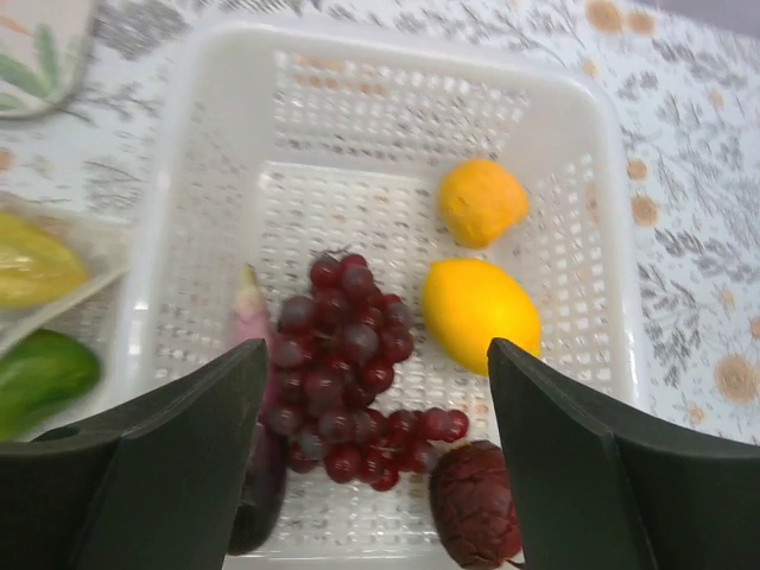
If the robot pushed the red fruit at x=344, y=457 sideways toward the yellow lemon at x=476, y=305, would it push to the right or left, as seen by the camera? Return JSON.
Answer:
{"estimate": "right"}
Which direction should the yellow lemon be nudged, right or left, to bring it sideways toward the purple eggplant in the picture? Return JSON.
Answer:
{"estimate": "left"}
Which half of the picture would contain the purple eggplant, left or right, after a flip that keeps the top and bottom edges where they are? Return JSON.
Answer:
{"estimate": "right"}
